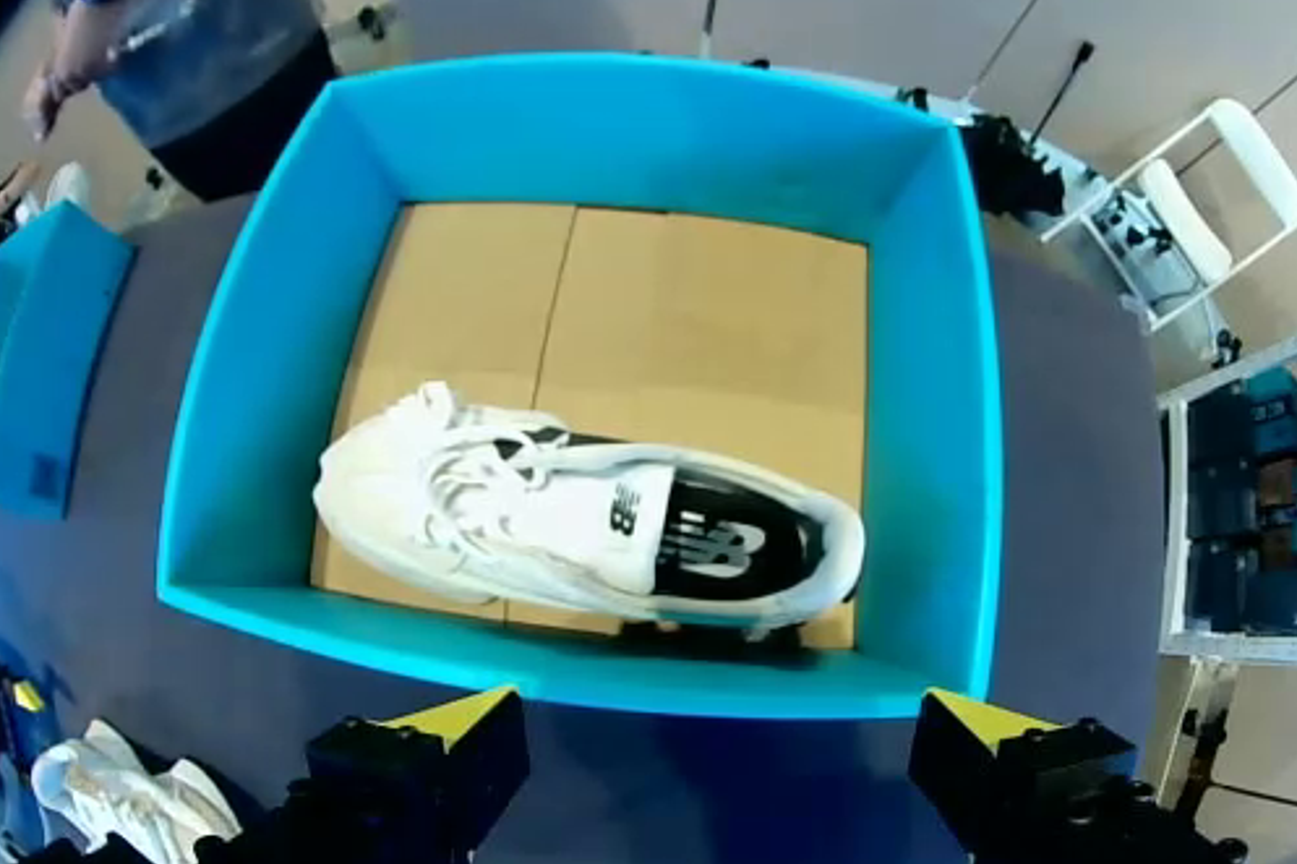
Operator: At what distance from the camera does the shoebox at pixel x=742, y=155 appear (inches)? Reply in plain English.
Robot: Approximately 11.3 inches.
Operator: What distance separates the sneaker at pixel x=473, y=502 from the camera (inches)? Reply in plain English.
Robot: Roughly 8.9 inches from the viewpoint.
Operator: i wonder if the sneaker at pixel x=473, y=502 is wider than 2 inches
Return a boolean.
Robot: True
